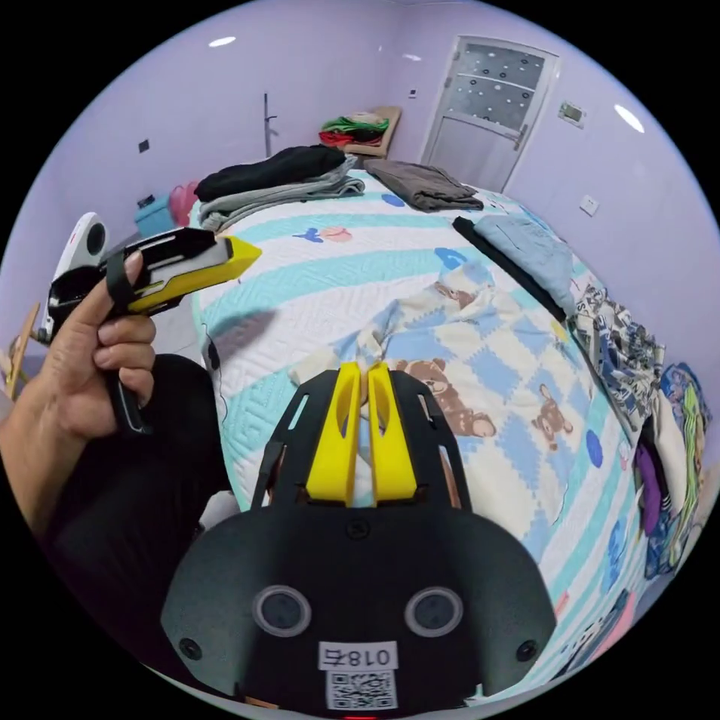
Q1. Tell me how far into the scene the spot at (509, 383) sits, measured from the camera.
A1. I'd say 8.2 inches.

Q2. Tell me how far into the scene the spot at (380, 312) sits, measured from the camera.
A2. I'd say 9.5 inches.

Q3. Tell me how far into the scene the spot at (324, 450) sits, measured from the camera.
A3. I'd say 2.8 inches.

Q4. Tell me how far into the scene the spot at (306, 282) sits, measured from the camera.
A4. I'd say 10.4 inches.

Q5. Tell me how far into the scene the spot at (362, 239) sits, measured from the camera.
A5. I'd say 13.4 inches.

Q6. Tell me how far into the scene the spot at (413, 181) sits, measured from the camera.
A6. I'd say 19.1 inches.

